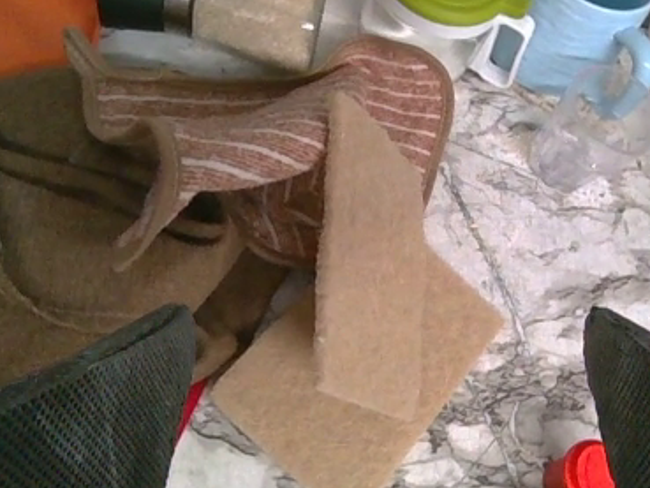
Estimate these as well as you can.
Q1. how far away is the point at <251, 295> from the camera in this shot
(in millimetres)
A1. 383 mm.

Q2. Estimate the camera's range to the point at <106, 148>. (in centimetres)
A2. 37.4 cm.

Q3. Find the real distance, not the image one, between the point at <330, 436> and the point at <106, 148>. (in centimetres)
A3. 19.0 cm.

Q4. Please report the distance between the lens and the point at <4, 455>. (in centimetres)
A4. 8.3 cm.

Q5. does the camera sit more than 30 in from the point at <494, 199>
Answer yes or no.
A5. No.

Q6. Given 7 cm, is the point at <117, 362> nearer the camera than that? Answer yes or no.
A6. No.

